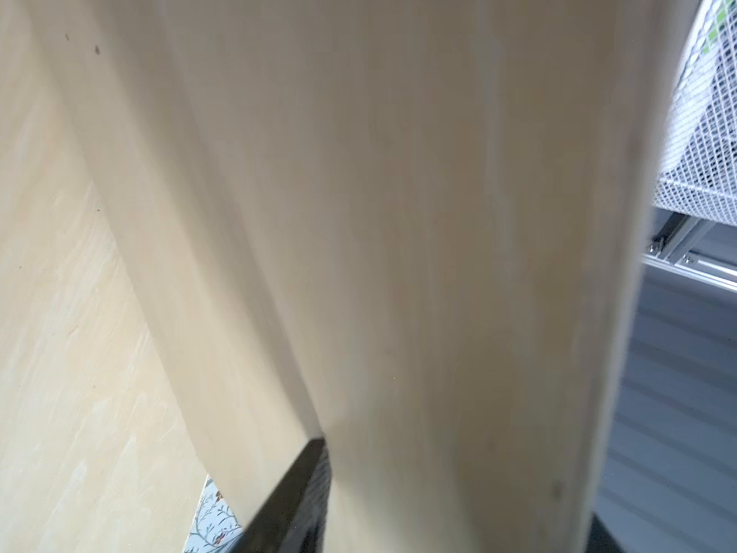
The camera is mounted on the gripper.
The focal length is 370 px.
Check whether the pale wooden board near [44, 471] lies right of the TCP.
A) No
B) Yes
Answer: A) No
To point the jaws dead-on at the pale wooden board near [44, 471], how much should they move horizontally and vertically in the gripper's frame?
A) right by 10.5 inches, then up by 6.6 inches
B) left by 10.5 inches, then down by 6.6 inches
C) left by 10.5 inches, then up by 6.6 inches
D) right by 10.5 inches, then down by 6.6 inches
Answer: B) left by 10.5 inches, then down by 6.6 inches
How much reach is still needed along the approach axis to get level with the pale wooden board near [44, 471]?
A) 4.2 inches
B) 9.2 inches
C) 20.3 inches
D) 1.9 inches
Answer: A) 4.2 inches
